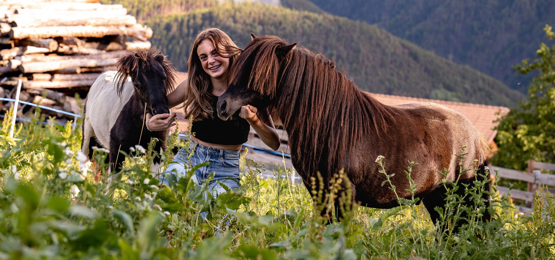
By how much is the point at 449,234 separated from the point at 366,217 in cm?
95

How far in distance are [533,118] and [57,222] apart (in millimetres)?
26867

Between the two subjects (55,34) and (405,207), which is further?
(55,34)

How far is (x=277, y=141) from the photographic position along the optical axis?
3348 millimetres

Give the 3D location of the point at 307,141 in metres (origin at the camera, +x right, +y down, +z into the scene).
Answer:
(0.20, 0.08, 2.75)

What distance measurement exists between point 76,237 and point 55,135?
163 cm

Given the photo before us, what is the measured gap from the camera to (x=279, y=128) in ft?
45.2

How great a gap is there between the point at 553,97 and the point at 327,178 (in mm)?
23759

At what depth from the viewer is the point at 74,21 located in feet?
32.9

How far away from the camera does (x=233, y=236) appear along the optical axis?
2.36m

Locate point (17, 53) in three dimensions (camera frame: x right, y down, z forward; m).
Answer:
(-5.98, -1.76, 9.59)

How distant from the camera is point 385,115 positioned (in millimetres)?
2936

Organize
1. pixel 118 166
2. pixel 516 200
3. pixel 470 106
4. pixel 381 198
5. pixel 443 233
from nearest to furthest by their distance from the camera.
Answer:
pixel 443 233, pixel 381 198, pixel 118 166, pixel 516 200, pixel 470 106

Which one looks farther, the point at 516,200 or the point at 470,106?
the point at 470,106

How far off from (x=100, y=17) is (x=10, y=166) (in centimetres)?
861

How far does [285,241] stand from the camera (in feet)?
5.16

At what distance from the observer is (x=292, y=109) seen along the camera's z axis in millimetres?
2725

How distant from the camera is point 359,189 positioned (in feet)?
9.18

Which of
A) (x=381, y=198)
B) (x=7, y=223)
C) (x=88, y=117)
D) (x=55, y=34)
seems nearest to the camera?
(x=7, y=223)

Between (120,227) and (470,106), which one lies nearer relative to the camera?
(120,227)

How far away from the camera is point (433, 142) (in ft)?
9.73

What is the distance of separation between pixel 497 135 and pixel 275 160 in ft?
60.5

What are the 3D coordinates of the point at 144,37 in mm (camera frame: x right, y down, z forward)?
(-3902, -2727, 12266)
